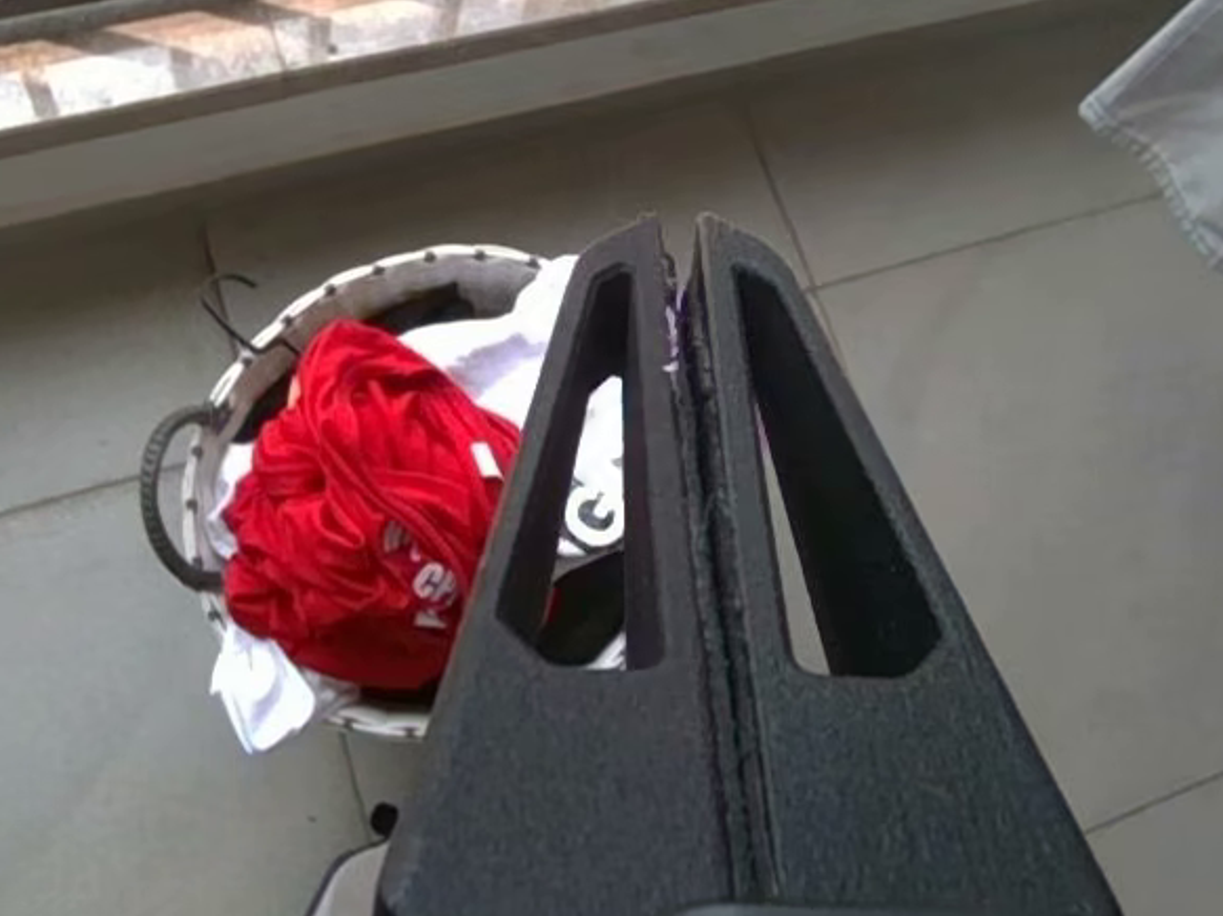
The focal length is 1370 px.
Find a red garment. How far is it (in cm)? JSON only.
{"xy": [360, 509], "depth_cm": 91.0}
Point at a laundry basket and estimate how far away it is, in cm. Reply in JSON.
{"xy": [482, 267], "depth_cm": 108.5}
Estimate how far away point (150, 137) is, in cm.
121.4
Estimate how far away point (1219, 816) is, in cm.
141.5
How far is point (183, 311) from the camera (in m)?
1.39
